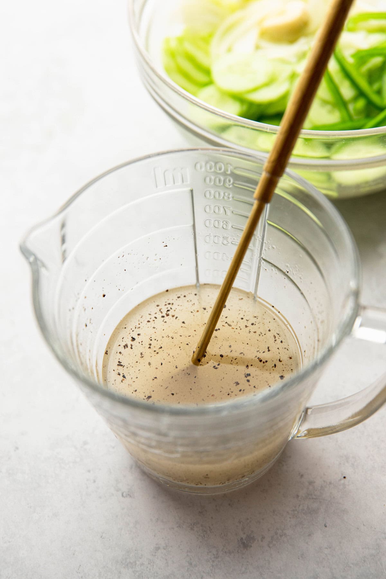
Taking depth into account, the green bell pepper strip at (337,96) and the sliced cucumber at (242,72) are 2.4 inches apart.
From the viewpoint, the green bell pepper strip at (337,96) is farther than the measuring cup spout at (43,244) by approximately 3.9 inches.
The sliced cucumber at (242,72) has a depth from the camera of 21.0 inches.
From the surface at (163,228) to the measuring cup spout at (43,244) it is 3.4 inches.
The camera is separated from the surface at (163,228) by 19.2 inches.
